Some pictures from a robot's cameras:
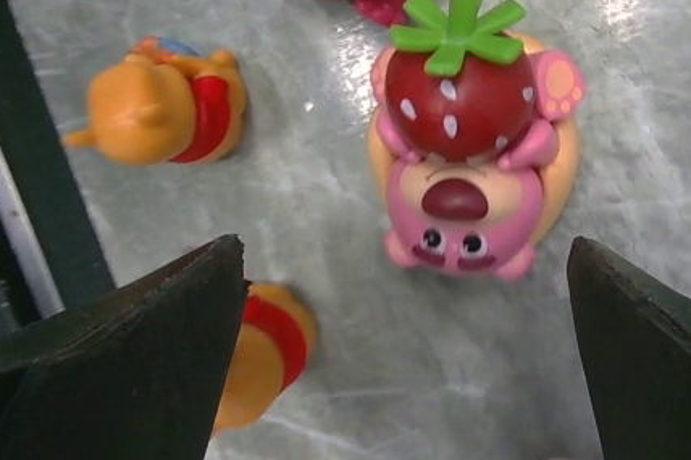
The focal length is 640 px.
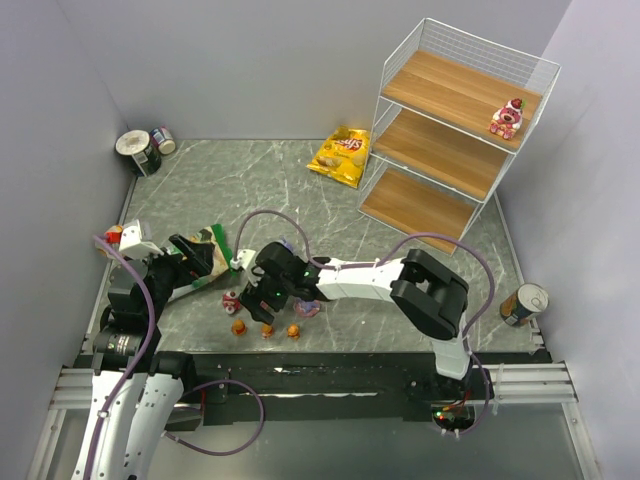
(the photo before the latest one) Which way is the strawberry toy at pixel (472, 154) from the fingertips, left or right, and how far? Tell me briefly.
Best guess: 14 mm to the right.
